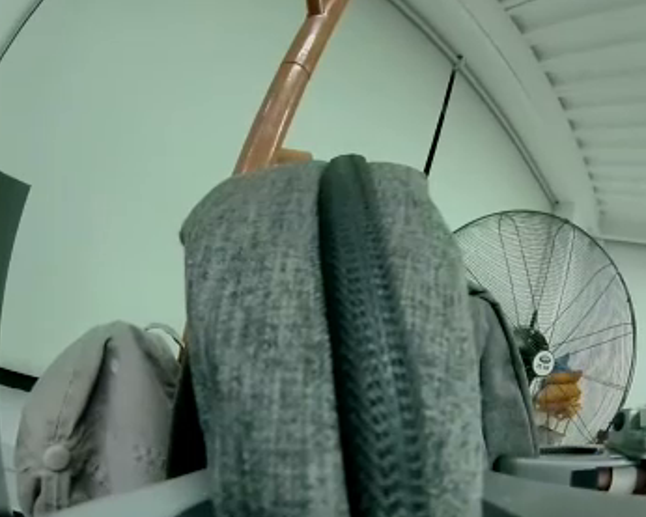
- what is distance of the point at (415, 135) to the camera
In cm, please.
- 135.0 cm
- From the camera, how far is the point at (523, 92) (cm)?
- 156.5 cm
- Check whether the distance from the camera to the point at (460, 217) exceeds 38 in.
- Yes
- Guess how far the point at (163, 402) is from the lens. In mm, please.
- 146 mm
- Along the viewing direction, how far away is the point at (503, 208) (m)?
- 1.779 m
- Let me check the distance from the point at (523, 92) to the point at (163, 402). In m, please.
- 2.353 m
